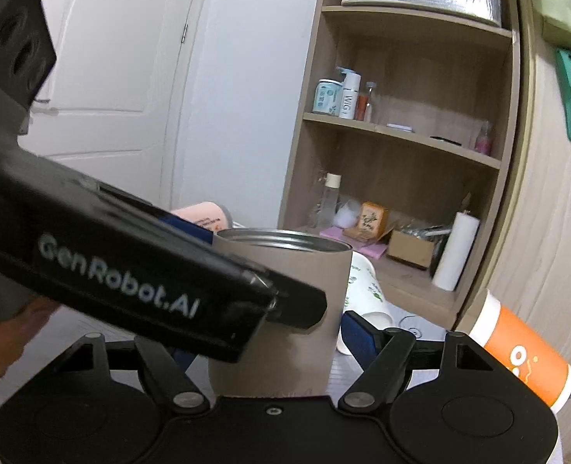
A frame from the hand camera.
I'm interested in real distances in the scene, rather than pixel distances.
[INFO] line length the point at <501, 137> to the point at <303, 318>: 646 millimeters.
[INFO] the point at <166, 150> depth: 1302 millimeters.
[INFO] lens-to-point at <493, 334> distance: 170 millimeters.
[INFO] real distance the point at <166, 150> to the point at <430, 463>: 1478 millimeters.
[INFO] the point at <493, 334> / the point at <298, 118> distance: 616 millimeters.
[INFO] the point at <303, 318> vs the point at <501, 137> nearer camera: The point at <303, 318>.
